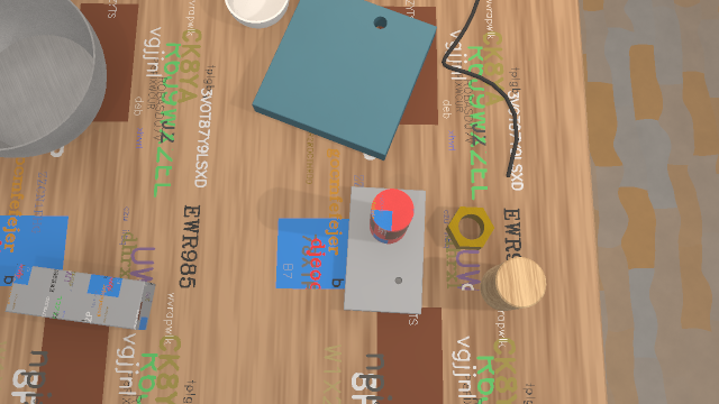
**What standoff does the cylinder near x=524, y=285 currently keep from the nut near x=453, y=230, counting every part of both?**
1.8 centimeters

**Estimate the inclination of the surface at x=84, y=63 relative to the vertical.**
90 deg

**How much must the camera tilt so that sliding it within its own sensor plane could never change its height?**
12 deg

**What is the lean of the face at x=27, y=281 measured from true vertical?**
90 deg

